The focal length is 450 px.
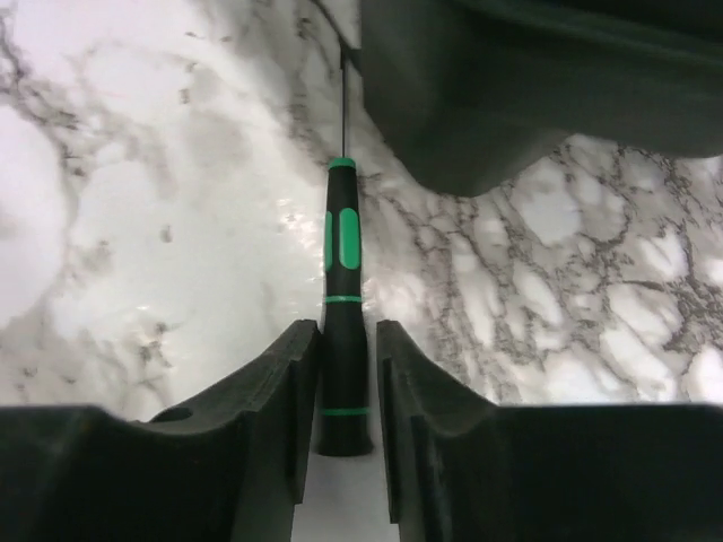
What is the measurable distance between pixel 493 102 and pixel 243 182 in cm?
11.3

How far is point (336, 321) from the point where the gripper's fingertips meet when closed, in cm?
0.5

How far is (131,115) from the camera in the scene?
0.165 metres

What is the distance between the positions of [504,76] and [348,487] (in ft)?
0.434

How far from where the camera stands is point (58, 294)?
15.4 centimetres

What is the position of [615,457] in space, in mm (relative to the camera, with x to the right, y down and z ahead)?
(18, 13, 32)

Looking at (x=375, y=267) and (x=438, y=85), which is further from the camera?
(x=375, y=267)

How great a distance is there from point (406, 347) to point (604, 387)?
86 mm

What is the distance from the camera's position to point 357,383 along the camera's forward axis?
0.146 m

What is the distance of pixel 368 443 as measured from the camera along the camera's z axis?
0.484 ft

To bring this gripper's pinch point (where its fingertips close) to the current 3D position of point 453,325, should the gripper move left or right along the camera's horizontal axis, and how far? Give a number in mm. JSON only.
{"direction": "right", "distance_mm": 37}

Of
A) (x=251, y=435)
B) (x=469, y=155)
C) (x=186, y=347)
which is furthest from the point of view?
(x=186, y=347)

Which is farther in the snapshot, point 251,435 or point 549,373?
point 549,373

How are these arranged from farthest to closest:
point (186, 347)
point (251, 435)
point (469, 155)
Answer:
point (186, 347) → point (469, 155) → point (251, 435)

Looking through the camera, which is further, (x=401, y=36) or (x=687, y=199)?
(x=687, y=199)

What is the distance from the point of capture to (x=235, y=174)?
0.163m

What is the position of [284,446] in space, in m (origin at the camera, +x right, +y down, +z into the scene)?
(-0.016, 0.035, 0.090)

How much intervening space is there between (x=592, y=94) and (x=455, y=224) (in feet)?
0.326

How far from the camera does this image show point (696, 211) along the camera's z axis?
0.543 ft

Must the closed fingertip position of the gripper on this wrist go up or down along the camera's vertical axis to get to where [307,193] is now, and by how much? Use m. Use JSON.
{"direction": "up", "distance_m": 0.049}

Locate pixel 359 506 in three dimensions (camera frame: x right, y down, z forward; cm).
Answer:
(-0.2, 7.7, 14.6)

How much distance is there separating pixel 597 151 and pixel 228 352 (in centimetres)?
15.5

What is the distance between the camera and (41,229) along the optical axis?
0.516 feet

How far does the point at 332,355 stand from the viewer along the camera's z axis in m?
0.146

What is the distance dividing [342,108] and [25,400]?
0.151 metres

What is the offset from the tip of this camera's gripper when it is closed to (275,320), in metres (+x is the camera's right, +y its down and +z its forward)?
(-0.025, -0.003, 0.006)

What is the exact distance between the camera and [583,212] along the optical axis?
0.164 m
